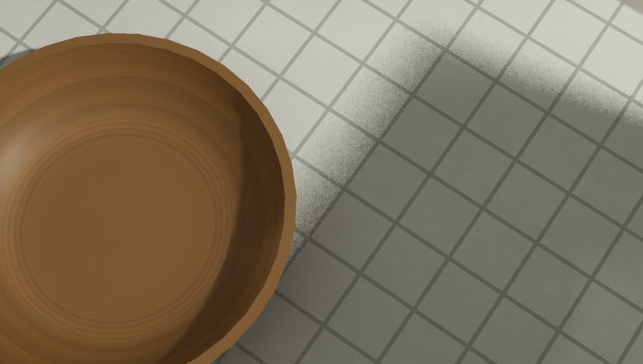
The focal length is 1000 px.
Looking through the camera, the bowl seen at (136, 204) is about 0.282 metres away.
The depth of point (399, 259) is 0.280 metres.
The Euclidean distance from point (69, 58) to the bowl seen at (136, 204) measures 0.044 metres.
Relative to the camera, point (69, 58) sits at a depth of 0.279 metres.
Point (579, 5) appears at a camera distance of 0.305 metres.
